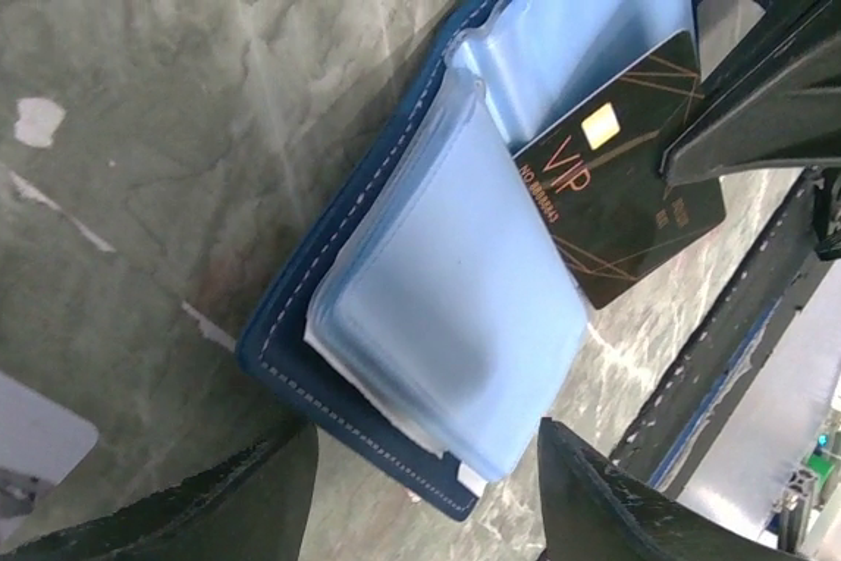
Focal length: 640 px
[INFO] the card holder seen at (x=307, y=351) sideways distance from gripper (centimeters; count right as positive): -2.0
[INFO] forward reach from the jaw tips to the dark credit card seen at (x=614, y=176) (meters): 0.069
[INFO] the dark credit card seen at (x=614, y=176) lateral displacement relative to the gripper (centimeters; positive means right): +5.1
